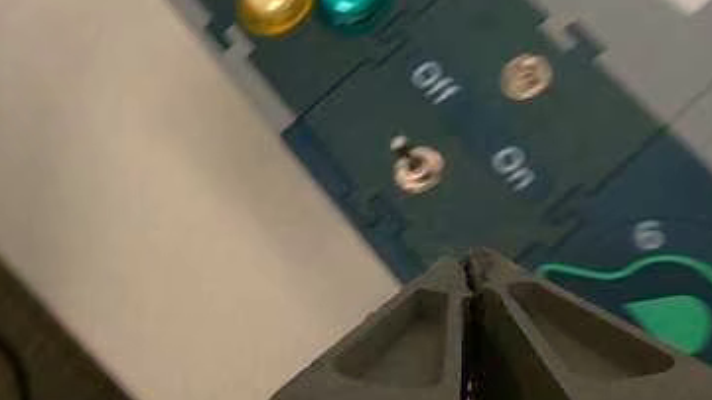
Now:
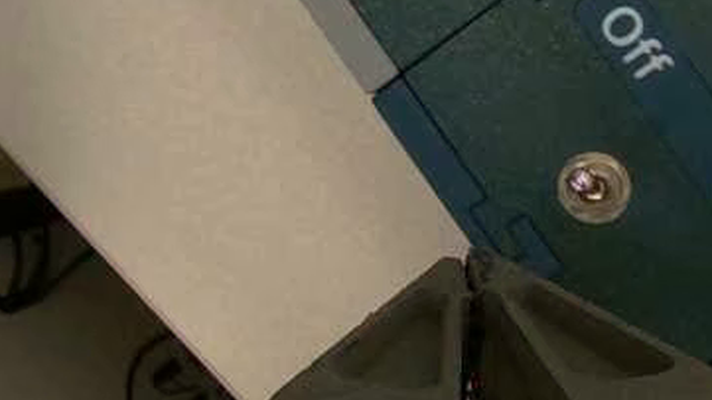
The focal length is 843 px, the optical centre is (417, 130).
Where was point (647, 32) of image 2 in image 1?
[442, 74]
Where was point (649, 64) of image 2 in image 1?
[445, 92]
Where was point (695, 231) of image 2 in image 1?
[482, 187]
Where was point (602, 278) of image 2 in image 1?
[429, 226]
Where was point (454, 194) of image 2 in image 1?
[333, 187]
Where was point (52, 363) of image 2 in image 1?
out of view
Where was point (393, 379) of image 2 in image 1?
on the gripper
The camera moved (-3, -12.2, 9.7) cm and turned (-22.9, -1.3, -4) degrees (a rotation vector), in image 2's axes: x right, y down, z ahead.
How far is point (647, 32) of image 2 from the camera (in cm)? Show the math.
In image 1: (442, 74)
Lens distortion: small
Without the rotation = (442, 74) rotated by (22.9, 1.3, 4) degrees = (483, -291)
Disparity in y = -291 - 32 = -323 px
Pixels from centre = -291 - 130 = -421 px
Depth = (focal length × move down - pixels from centre × move ahead) / disparity = (843 × (-12.2) - (-421) × 9.7) / (-323) = (-10284.6 - (-4083.7)) / (-323) = -6200.9 / (-323) = 19.2 cm
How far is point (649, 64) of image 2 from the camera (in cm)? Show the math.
In image 1: (445, 92)
Lens distortion: small
Without the rotation = (445, 92) rotated by (22.9, 1.3, 4) degrees = (484, -269)
Disparity in y = -269 - 64 = -333 px
Pixels from centre = -269 - 130 = -399 px
Depth = (focal length × move down - pixels from centre × move ahead) / disparity = (843 × (-12.2) - (-399) × 9.7) / (-333) = (-10284.6 - (-3870.3)) / (-333) = -6414.3 / (-333) = 19.3 cm
